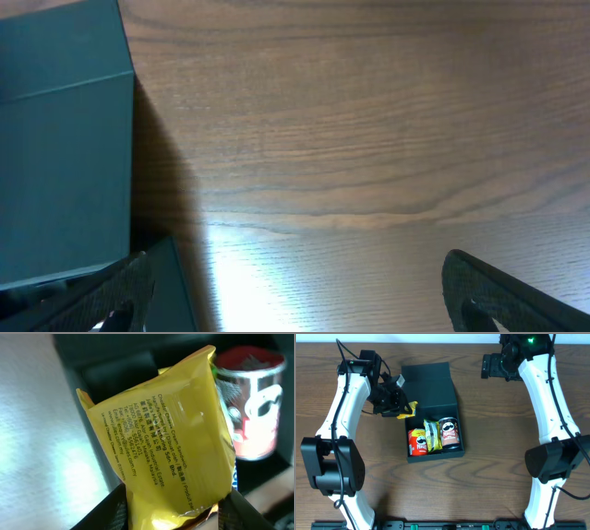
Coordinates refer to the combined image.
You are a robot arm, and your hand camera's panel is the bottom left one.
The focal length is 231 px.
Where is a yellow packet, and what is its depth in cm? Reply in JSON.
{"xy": [168, 446], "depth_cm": 8.2}
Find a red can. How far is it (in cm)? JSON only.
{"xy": [251, 402], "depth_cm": 21.9}
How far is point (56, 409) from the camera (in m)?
0.190
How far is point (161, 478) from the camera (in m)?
0.082
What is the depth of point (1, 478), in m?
0.189
